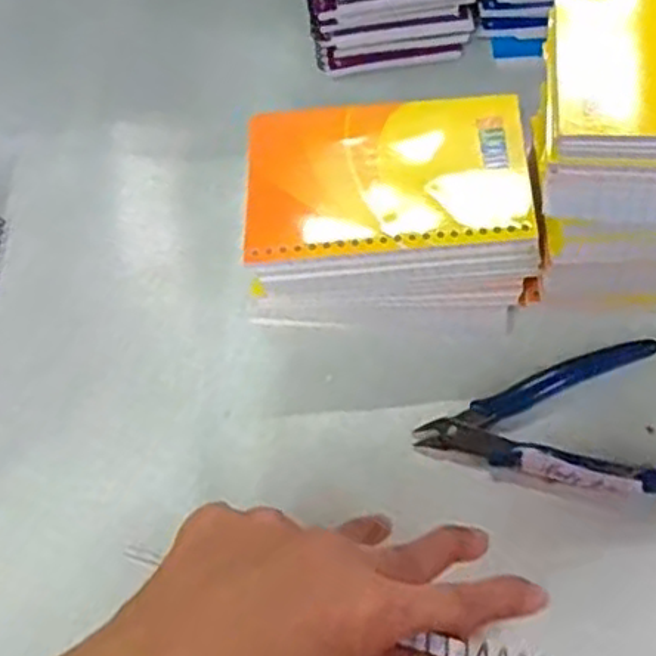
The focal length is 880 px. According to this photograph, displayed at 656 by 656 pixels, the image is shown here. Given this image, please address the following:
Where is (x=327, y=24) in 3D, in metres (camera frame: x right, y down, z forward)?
(0.000, -0.174, 0.489)

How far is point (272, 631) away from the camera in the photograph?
0.900ft

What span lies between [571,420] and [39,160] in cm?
33.0

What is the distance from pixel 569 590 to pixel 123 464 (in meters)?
0.207

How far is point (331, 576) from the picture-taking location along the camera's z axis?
0.286 m

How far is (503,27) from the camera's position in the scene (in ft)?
1.613

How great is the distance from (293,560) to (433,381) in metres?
0.154

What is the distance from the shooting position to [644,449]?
39.8 centimetres

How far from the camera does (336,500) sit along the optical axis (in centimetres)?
41.1

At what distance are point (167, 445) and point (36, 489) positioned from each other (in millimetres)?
60

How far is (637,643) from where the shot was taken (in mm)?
376

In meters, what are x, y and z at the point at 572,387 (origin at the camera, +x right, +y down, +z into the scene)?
(0.115, 0.028, 0.408)

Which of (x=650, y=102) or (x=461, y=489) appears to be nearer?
(x=650, y=102)

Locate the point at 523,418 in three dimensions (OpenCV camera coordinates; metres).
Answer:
(0.091, 0.041, 0.408)

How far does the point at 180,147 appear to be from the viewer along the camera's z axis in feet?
1.644

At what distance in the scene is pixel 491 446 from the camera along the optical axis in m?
0.402

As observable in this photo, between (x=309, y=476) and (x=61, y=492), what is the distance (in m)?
0.112

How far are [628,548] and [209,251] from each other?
250 mm

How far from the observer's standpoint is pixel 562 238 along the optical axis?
0.369 meters
